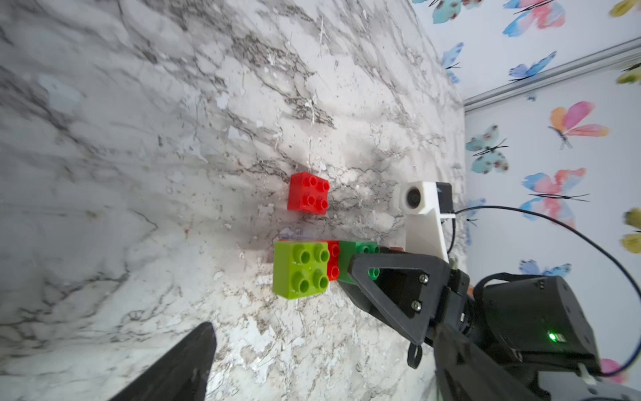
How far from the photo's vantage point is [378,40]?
1.180 ft

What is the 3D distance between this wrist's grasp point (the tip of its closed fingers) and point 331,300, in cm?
15.8

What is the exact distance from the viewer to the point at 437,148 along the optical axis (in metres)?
0.53

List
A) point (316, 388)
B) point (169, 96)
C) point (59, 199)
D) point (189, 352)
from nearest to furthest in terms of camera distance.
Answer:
point (189, 352) < point (59, 199) < point (169, 96) < point (316, 388)

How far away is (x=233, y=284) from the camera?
0.17 metres

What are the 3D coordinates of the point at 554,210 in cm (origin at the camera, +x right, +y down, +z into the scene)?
(60.1, 1.3, 58.3)

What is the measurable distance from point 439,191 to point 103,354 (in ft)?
0.90

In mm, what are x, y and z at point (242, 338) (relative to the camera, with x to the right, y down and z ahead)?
(-63, 98, 175)

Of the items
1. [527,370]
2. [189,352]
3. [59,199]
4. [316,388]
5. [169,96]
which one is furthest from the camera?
[316,388]

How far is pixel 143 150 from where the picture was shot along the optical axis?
0.456ft

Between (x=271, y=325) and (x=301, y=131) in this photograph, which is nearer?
(x=271, y=325)

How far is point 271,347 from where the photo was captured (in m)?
0.19

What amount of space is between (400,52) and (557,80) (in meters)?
0.51

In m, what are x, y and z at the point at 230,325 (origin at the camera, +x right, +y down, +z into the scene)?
(-0.070, 0.085, 0.169)

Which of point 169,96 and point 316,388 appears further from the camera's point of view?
point 316,388

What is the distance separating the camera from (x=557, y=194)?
582 millimetres

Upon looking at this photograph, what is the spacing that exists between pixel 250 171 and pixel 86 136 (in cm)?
9.5

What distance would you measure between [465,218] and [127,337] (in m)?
0.76

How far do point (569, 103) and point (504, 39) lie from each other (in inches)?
9.33

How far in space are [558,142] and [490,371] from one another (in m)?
0.80

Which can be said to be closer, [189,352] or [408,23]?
[189,352]

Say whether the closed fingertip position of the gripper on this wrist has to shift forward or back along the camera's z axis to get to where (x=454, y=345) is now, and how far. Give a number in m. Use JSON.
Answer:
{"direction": "back", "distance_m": 0.018}

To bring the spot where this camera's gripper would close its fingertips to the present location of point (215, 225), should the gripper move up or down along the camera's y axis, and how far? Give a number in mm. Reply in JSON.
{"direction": "up", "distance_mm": 36}

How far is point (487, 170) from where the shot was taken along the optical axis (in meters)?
0.69

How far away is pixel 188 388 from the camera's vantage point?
0.08 m

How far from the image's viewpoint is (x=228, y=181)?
17.4cm

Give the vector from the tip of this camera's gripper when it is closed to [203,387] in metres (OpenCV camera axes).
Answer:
(-0.046, 0.015, -0.009)
